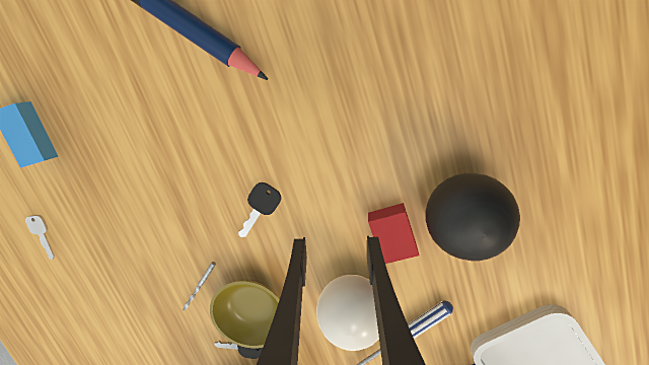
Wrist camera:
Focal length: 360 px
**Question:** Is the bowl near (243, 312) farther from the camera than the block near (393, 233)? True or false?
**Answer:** True.

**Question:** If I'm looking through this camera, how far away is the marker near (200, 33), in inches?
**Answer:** Roughly 11 inches.

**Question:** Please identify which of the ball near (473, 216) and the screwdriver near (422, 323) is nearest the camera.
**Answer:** The ball.

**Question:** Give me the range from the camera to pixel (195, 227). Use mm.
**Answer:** Roughly 346 millimetres.

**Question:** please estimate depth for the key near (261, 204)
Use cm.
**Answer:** Roughly 33 centimetres.

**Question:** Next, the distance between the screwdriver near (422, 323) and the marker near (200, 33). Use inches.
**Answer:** Roughly 12 inches.

